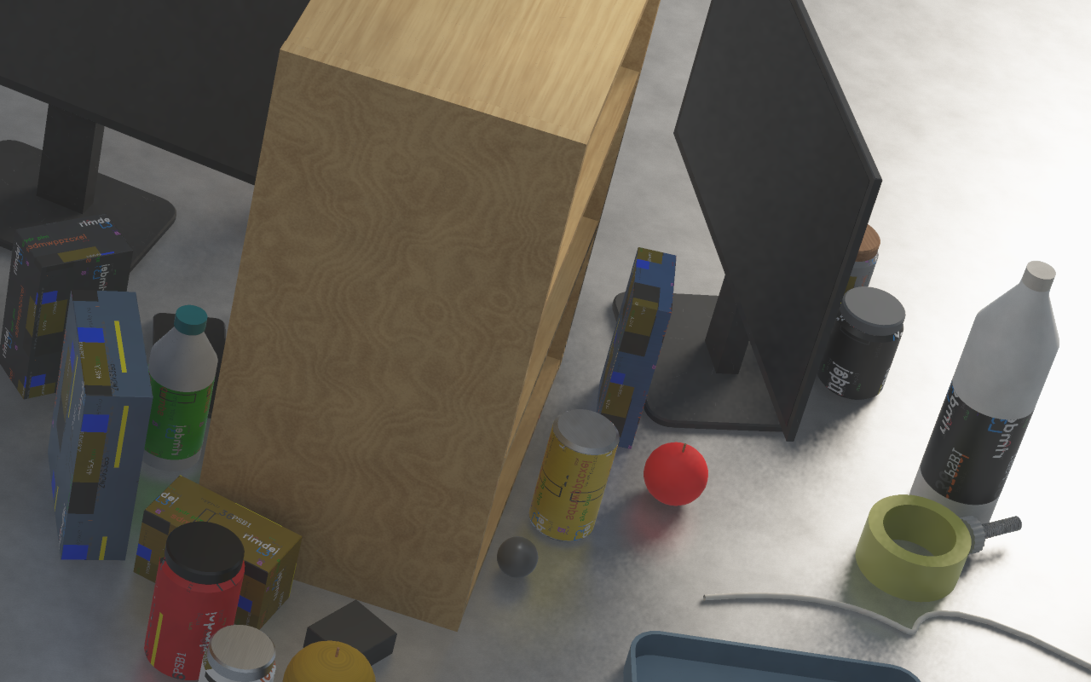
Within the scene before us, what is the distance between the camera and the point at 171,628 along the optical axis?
8.890ft

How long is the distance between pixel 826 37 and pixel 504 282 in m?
1.340

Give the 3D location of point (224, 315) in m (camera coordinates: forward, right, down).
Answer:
(3.173, -0.333, -0.026)

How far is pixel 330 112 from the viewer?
2575mm

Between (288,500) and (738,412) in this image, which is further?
(738,412)

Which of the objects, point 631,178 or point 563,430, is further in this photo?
point 631,178

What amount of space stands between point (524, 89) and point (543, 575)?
582 mm

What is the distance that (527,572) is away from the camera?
2934mm

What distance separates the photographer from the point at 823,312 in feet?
9.614

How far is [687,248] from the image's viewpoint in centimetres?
344.3

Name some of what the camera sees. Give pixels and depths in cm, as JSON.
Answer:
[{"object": "bottle", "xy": [991, 398], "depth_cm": 304.0}]

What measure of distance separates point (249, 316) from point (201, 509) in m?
0.209

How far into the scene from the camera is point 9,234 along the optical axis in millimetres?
3188

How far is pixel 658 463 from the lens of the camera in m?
3.054

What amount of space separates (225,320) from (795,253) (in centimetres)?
60.2

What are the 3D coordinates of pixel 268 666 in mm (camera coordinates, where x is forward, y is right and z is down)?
(2619, -238, 278)

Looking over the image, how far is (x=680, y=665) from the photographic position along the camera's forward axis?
114.12 inches

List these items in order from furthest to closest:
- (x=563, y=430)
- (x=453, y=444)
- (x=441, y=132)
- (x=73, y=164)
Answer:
(x=73, y=164) → (x=563, y=430) → (x=453, y=444) → (x=441, y=132)
